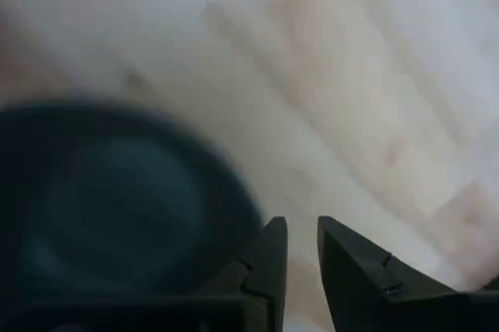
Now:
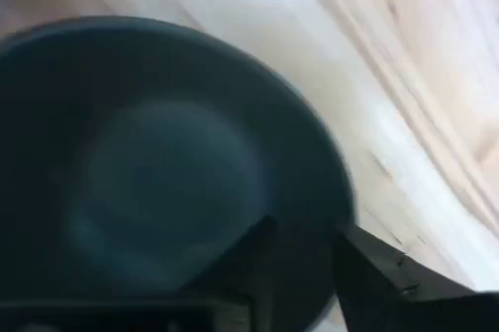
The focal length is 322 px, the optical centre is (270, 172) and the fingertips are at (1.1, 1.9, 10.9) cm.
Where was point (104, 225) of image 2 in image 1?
[59, 251]
